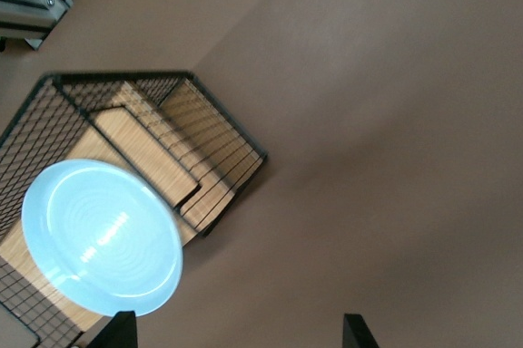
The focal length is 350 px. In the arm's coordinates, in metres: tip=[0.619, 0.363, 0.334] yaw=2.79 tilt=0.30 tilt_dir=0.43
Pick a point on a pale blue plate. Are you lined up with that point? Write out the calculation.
Pale blue plate: at (102, 236)
Going straight down, the gripper lands at: (310, 157)
Gap right in the picture ≈ -0.198 m
Gap up in the picture ≈ -0.050 m
Picture right, in the arm's axes = (cos(yaw), sin(yaw)) = (cos(2.79), sin(2.79)) = (-0.939, 0.344)
Picture up, in the arm's axes = (-sin(yaw), cos(yaw)) = (-0.344, -0.939)
Move = gap right · picture right + gap up · picture up = -0.198 · (-0.939, 0.344) + (-0.050) · (-0.344, -0.939) = (0.203, -0.021) m
Target = tip + move = (0.619, 0.363) + (0.203, -0.021) = (0.822, 0.342) m
Distance to move = √(0.203² + (-0.021)²) = 0.204 m
Lined up (within 0.02 m)? 0.204 ≥ 0.02, so no
